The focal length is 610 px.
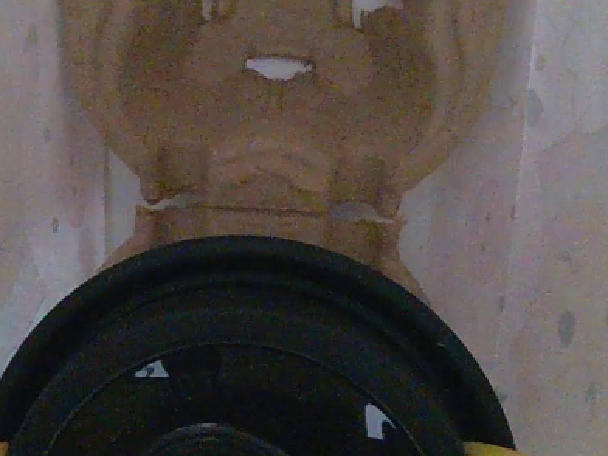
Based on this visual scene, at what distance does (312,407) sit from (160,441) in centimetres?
2.1

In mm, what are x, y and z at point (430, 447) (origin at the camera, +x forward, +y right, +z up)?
(83, 17, -30)

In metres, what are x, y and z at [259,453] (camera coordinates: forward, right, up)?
(0.080, -0.006, -0.030)

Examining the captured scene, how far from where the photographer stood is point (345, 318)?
0.292 feet

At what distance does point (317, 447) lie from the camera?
0.083m

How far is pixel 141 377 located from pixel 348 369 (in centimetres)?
2.8

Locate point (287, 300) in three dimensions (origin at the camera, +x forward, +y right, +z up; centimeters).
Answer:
(8.8, -0.3, -1.1)

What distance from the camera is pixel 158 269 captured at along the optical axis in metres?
0.093

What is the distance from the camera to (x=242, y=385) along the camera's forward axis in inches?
3.21

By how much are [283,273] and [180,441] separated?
3.0 cm

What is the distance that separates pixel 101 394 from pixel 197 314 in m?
0.018

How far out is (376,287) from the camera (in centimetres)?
9.6

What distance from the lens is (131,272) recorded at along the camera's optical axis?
93mm

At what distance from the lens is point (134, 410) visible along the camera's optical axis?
8.1 centimetres

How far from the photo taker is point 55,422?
3.14 inches

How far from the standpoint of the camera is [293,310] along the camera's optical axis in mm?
84
